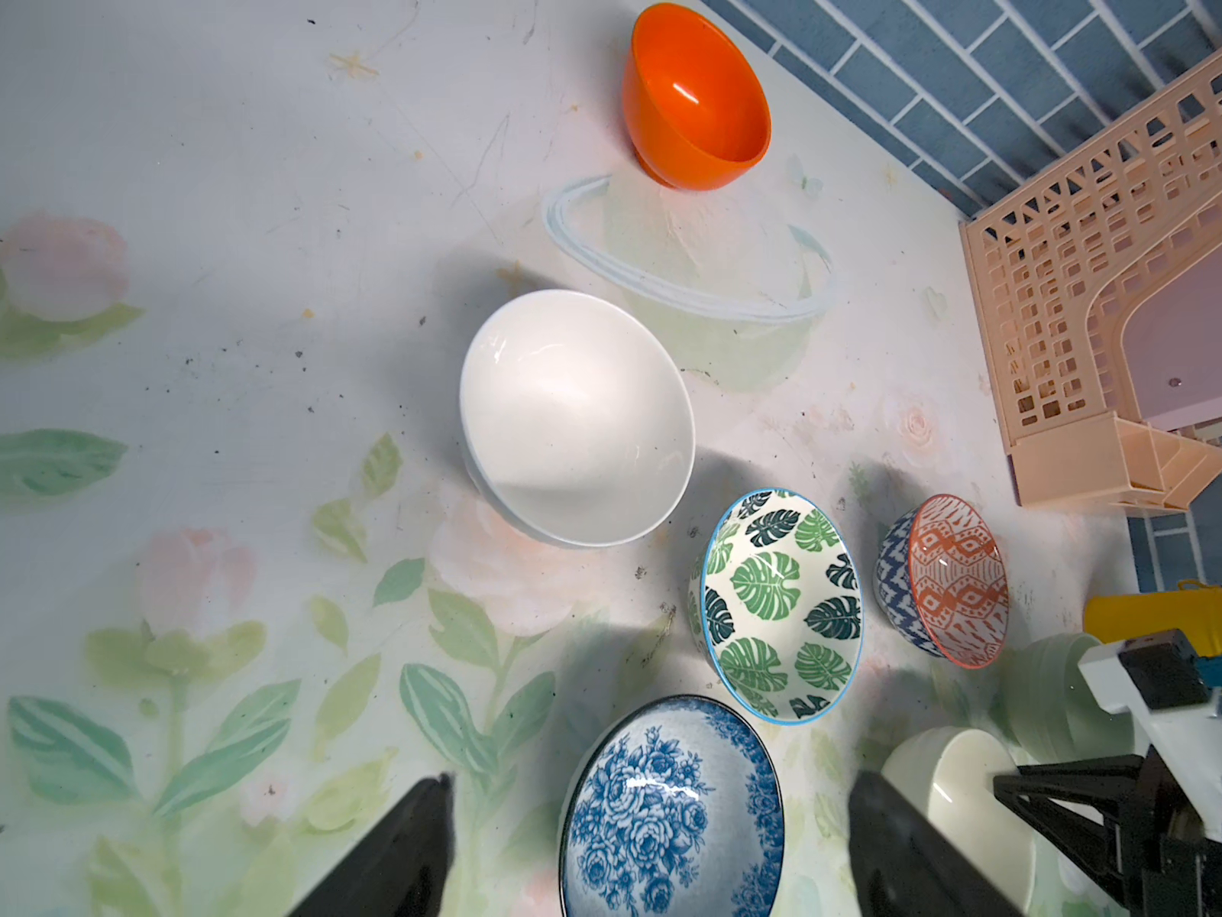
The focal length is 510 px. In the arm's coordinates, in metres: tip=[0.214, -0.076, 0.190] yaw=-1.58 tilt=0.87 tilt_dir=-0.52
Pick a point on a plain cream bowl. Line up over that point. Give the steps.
Plain cream bowl: pixel (576, 406)
Where the gripper would land: (460, 691)
Gap right in the image ≈ 0.046 m
Gap up in the image ≈ 0.140 m
Image right, in the arm's axes = (cos(yaw), sin(yaw)) = (cos(-1.58), sin(-1.58)) = (-0.009, -1.000)
Image up, in the arm's axes = (-sin(yaw), cos(yaw)) = (1.000, -0.009)
Move = gap right × image right + gap up × image up = 0.046 × (-0.009, -1.000) + 0.140 × (1.000, -0.009) = (0.140, -0.047) m
New position = tip + move = (0.214, -0.076) + (0.140, -0.047) = (0.354, -0.123) m
Distance to move = √(0.140² + (-0.047)²) = 0.148 m
Lined up to begin with (within 0.02 m)? 0.148 ≥ 0.02, so no
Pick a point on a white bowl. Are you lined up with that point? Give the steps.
White bowl: pixel (998, 842)
Where the gripper would land: (460, 691)
Gap right in the image ≈ 0.363 m
Gap up in the image ≈ -0.109 m
Image right, in the arm's axes = (cos(yaw), sin(yaw)) = (cos(-1.58), sin(-1.58)) = (-0.009, -1.000)
Image up, in the arm's axes = (-sin(yaw), cos(yaw)) = (1.000, -0.009)
Move = gap right × image right + gap up × image up = 0.363 × (-0.009, -1.000) + (-0.109) × (1.000, -0.009) = (-0.112, -0.362) m
New position = tip + move = (0.214, -0.076) + (-0.112, -0.362) = (0.102, -0.438) m
Distance to move = √((-0.112)² + (-0.362)²) = 0.379 m
Lined up (within 0.02 m)? 0.379 ≥ 0.02, so no
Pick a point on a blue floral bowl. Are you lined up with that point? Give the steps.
Blue floral bowl: pixel (673, 819)
Where the gripper would land: (460, 691)
Gap right in the image ≈ 0.111 m
Gap up in the image ≈ -0.065 m
Image right, in the arm's axes = (cos(yaw), sin(yaw)) = (cos(-1.58), sin(-1.58)) = (-0.009, -1.000)
Image up, in the arm's axes = (-sin(yaw), cos(yaw)) = (1.000, -0.009)
Move = gap right × image right + gap up × image up = 0.111 × (-0.009, -1.000) + (-0.065) × (1.000, -0.009) = (-0.066, -0.110) m
New position = tip + move = (0.214, -0.076) + (-0.066, -0.110) = (0.148, -0.186) m
Distance to move = √((-0.066)² + (-0.110)²) = 0.128 m
Lined up (within 0.02 m)? 0.128 ≥ 0.02, so no
